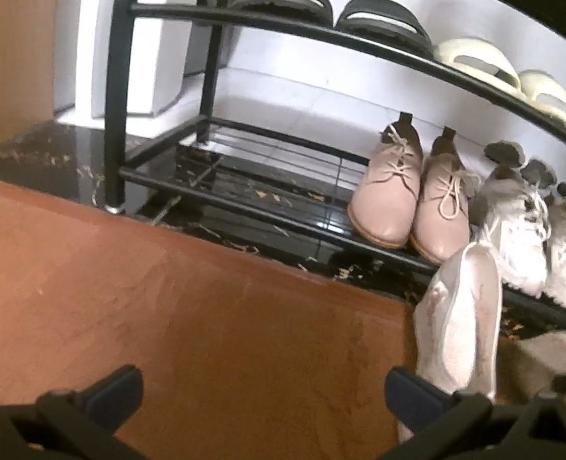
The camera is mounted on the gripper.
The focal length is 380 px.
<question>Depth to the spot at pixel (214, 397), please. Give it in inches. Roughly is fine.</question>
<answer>approximately 10 inches</answer>
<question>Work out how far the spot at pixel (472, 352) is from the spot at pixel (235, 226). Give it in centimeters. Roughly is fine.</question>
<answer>approximately 31 centimeters</answer>
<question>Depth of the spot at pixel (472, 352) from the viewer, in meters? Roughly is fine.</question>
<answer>approximately 0.30 meters</answer>
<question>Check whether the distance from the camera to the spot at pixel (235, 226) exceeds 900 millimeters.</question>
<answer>no</answer>
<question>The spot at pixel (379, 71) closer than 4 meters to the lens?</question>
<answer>yes</answer>
